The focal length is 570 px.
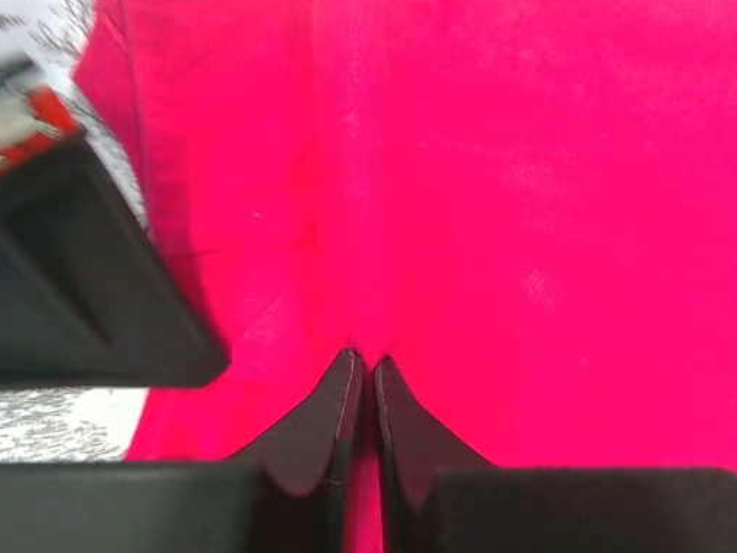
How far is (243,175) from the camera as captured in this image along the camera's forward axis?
6.80 inches

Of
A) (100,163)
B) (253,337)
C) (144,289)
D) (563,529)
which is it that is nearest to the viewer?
(563,529)

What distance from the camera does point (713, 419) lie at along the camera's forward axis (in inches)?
7.34

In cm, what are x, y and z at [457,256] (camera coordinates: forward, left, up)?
(17.6, -2.8, 0.6)

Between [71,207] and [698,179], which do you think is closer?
[71,207]

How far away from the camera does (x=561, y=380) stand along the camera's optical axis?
0.180 meters

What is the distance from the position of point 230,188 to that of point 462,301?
0.259ft

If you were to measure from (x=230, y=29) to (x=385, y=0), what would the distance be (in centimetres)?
4.7

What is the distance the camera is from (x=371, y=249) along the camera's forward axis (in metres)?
0.158

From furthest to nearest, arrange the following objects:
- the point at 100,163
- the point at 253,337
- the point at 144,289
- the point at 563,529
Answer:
1. the point at 253,337
2. the point at 144,289
3. the point at 100,163
4. the point at 563,529

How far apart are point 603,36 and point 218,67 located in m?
0.119

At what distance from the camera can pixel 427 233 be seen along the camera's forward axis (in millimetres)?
174

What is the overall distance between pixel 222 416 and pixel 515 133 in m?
0.126

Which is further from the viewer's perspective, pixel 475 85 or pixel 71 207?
pixel 475 85

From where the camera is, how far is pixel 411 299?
171 millimetres

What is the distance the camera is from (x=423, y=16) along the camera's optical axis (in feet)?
0.565

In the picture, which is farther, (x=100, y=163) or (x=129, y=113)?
(x=129, y=113)

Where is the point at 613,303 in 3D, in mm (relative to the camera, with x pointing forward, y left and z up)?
(182, -80, -9)

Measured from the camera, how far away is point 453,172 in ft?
0.578

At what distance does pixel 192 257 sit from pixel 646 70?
0.506ft

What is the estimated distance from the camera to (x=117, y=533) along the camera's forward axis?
31 mm

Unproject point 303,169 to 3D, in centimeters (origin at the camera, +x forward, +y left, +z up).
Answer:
(17.5, 2.0, 3.3)

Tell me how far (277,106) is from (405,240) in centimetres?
5.6
